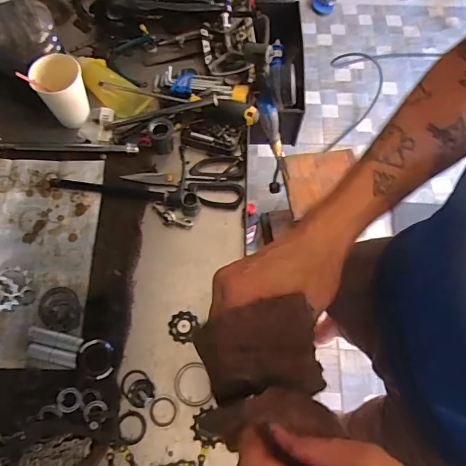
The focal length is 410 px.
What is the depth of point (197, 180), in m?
0.587
